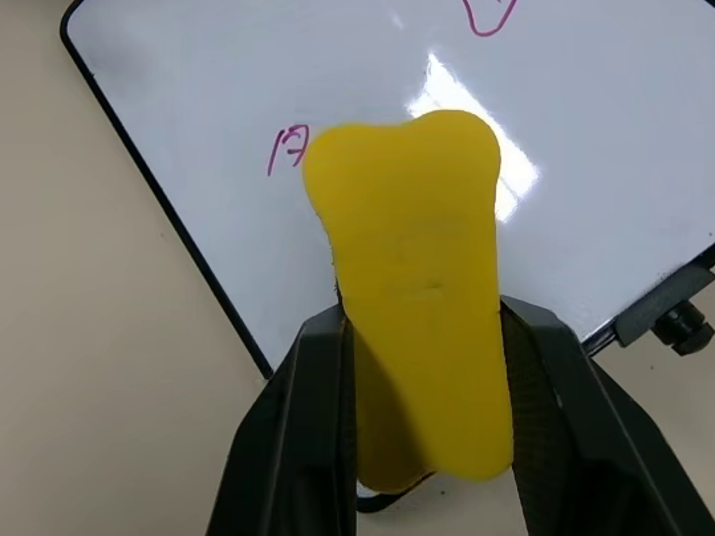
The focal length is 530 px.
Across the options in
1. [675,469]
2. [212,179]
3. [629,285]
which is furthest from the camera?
[212,179]

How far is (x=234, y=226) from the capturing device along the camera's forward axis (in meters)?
0.219

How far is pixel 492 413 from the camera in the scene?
87 millimetres

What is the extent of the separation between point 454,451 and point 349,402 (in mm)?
22

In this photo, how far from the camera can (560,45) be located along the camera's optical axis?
0.182m

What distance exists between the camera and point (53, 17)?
27.2 centimetres

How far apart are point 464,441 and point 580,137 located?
0.129 m

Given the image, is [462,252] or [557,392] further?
[462,252]

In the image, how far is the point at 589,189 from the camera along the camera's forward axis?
0.173 meters

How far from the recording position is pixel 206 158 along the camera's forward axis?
0.747 feet

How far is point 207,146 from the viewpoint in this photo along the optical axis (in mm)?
228

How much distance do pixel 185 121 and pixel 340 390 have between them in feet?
0.647

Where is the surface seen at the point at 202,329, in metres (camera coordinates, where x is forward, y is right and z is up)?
(0.215, -0.063, -0.025)

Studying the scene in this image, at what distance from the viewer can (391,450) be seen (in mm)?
91

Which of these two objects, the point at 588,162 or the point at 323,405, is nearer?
the point at 323,405

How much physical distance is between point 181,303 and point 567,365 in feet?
0.589

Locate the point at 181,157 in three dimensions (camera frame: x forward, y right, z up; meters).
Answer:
(0.232, -0.078, 0.049)

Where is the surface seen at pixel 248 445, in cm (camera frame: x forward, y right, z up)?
(6.6, -1.4, -2.2)

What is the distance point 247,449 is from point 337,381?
15 millimetres

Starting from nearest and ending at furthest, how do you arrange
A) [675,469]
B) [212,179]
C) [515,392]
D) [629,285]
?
[675,469] → [515,392] → [629,285] → [212,179]

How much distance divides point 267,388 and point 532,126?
147mm

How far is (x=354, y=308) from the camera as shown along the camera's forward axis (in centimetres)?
9.1
